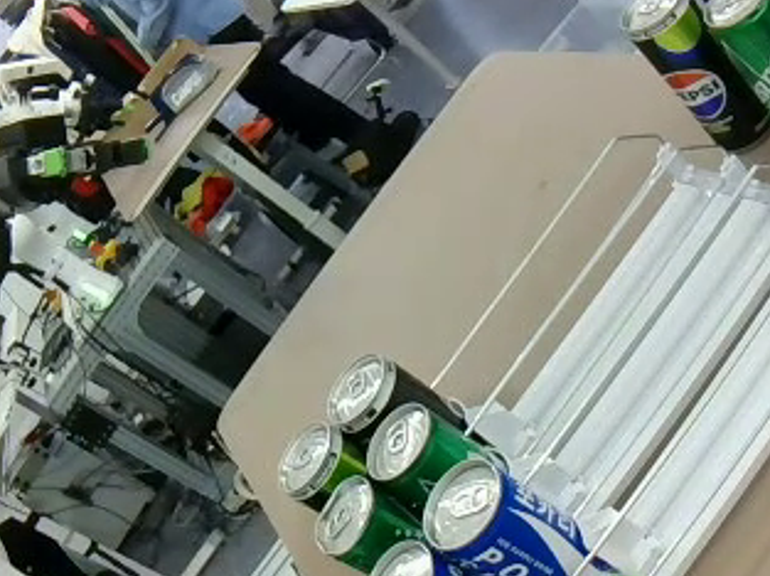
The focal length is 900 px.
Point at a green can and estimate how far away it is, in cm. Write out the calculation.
Location: (360, 525)
Opposite edges: (339, 559), (388, 500)
Size in pixels = sqrt((388 - 339)^2 + (559 - 500)^2) = 77 px
Physical size: about 4.4 cm
Distance = focal length * physical size / size in pixels = 900 * 4.4 / 77 = 51.4 cm
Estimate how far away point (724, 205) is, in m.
0.621
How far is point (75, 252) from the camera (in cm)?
276.3
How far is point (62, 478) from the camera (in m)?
3.335
